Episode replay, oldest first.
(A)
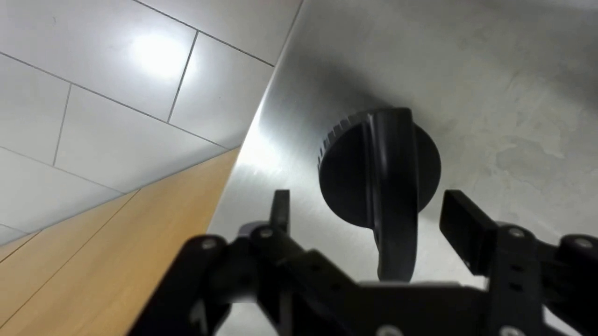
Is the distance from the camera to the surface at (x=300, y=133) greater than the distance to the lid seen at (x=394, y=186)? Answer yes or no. Yes
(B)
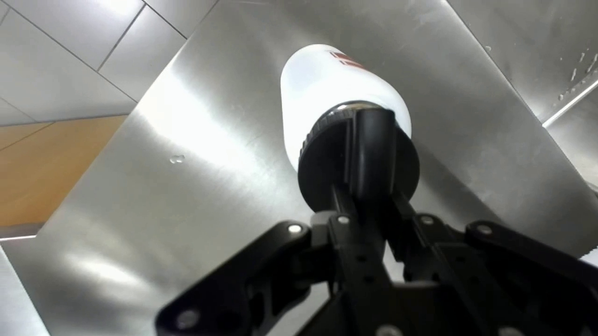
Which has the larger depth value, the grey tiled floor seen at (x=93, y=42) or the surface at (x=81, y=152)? The grey tiled floor seen at (x=93, y=42)
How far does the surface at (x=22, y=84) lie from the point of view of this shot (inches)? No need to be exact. About 49 inches
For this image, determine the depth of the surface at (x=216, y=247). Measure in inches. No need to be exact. About 20 inches
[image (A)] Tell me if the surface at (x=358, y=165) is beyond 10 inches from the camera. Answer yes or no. No
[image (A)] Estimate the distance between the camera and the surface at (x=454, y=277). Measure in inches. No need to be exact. About 10 inches
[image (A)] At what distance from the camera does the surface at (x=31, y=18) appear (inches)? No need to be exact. About 40 inches
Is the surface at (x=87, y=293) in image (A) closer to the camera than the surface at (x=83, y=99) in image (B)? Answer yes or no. Yes
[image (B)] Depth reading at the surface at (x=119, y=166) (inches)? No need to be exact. About 18 inches
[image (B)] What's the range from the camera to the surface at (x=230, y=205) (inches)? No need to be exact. About 19 inches
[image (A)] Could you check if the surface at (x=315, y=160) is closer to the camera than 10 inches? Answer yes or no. Yes
